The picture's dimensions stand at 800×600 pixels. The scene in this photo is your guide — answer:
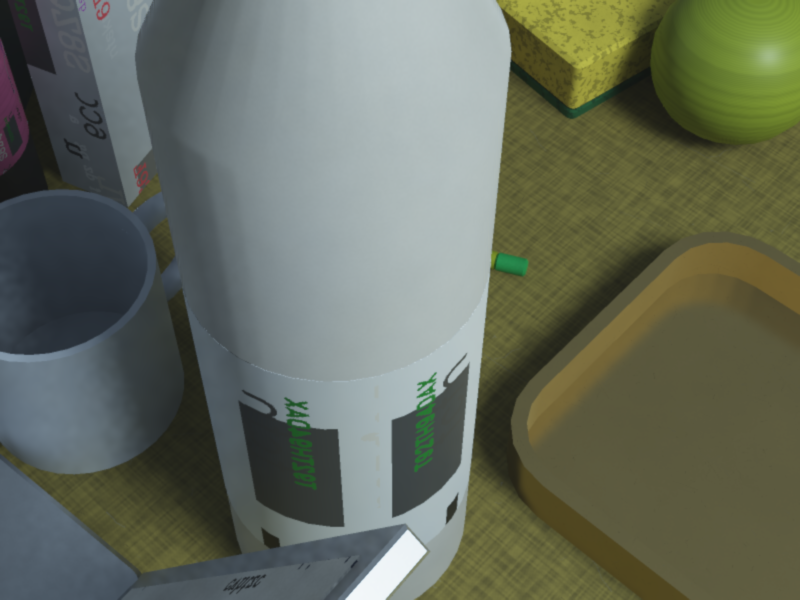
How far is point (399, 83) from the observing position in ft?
0.87

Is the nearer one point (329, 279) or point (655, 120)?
point (329, 279)

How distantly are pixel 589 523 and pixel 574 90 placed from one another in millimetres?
227

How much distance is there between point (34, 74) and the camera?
52.8cm

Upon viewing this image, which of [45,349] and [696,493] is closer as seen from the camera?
[696,493]

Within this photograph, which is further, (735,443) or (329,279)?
(735,443)

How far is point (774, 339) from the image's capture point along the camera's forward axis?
0.53 metres

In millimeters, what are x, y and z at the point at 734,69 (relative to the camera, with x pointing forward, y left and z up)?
(545, -144, 100)

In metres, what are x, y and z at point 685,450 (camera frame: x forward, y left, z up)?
(0.495, -0.112, -0.059)

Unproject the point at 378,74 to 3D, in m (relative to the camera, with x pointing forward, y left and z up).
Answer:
(0.263, 0.004, 0.047)

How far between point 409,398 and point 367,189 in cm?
9.1

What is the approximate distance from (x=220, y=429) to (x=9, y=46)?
0.918 ft

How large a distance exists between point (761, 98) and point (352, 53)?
0.34 metres

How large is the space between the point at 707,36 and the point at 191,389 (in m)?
0.27

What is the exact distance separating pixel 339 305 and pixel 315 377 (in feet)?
0.11

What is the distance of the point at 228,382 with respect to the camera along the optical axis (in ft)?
1.16

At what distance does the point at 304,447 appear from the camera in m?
0.36

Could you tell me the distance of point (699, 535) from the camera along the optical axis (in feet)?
1.55

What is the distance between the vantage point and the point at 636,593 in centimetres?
46.1

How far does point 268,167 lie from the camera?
270mm

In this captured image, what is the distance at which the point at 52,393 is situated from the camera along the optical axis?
445 millimetres

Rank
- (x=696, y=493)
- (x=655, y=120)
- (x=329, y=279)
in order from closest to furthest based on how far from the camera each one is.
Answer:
(x=329, y=279)
(x=696, y=493)
(x=655, y=120)

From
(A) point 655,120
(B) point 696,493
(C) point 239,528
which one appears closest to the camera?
(C) point 239,528
